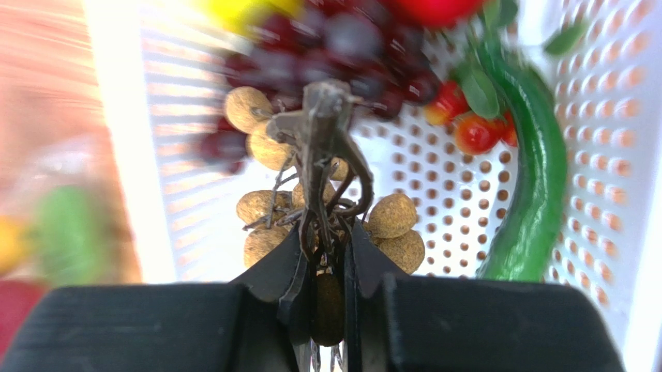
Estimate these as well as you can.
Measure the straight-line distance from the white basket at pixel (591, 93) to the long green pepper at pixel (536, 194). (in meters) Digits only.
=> 0.054
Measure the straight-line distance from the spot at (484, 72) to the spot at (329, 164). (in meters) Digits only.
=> 0.130
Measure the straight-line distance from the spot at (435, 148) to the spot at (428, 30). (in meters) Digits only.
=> 0.081
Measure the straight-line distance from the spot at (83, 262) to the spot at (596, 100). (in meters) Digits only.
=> 0.453
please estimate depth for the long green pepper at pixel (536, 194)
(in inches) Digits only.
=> 6.9
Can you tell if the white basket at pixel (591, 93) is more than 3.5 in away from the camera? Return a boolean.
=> true
